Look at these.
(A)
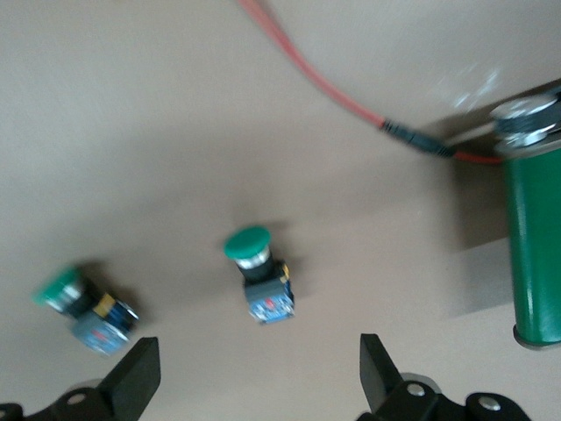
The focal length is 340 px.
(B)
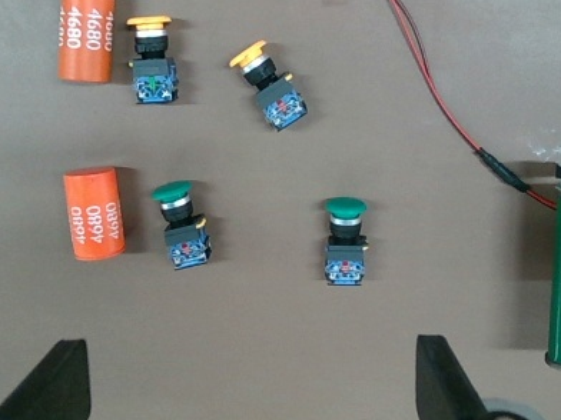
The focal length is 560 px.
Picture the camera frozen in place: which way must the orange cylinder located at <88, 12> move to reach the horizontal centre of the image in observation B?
Right.
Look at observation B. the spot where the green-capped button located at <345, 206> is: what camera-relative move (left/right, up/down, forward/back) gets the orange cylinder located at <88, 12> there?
Right by 9.0 in, down by 6.8 in, forward by 1.0 in.
